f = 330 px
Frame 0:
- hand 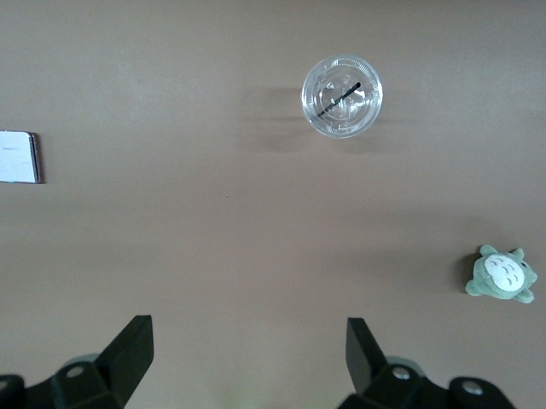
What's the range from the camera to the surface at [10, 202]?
580 mm.
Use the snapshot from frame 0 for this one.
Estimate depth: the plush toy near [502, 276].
532 mm.
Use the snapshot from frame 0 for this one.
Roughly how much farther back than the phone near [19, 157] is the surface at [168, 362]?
97 mm.
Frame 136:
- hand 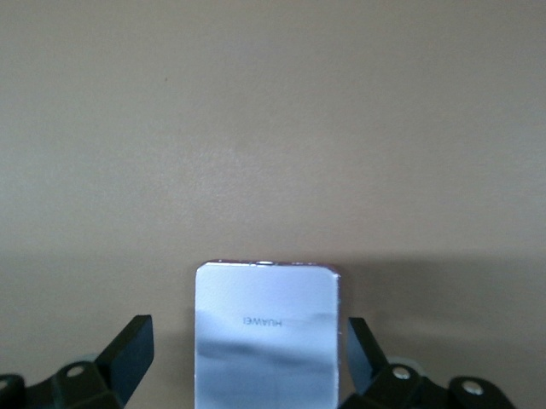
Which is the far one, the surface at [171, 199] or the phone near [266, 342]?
The surface at [171, 199].
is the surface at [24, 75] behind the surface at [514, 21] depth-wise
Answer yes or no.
Yes.
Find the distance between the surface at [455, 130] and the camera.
173 mm.
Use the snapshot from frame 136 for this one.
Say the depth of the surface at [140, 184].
194 mm.
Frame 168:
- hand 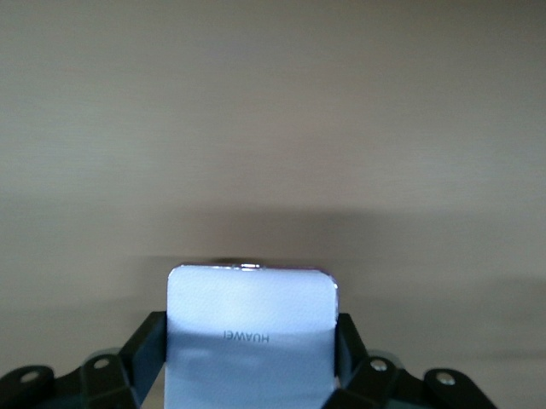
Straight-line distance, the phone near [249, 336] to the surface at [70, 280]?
108 mm.
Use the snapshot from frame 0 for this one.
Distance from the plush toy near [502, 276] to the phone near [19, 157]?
822 mm.
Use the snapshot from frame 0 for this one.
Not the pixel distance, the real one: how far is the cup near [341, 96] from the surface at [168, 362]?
582 mm.
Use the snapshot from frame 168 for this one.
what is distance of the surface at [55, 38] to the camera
170 mm.
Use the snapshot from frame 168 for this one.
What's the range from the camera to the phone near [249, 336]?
137 mm.
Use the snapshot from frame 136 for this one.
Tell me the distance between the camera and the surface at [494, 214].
168 mm.
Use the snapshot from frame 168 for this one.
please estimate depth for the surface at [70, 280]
176 mm.
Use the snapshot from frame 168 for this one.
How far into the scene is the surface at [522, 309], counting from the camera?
207 mm.
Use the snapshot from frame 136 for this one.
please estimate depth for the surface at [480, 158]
170 mm.
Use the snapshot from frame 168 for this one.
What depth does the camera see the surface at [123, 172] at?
176 mm.
